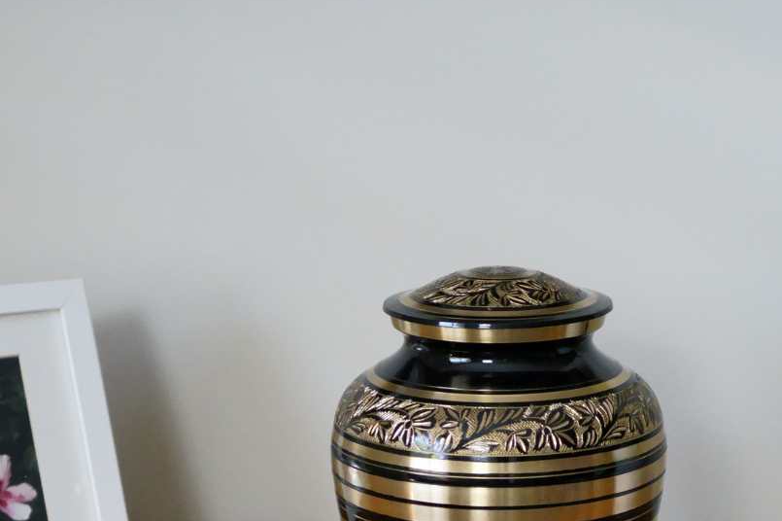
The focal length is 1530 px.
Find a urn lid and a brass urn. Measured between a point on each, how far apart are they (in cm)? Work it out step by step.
Urn lid: at (498, 306), depth ≈ 82.6 cm
Brass urn: at (499, 498), depth ≈ 80.2 cm
Offset across the image ≈ 10.2 cm
Depth offset = 82.6 - 80.2 = 2.4 cm
Total distance = sqrt(offset across the image^2 + depth offset^2) = sqrt(10.2^2 + 2.4^2) = 10.5 cm
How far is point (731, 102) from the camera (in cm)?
102.5
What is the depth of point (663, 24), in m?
1.017
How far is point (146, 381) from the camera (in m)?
1.132
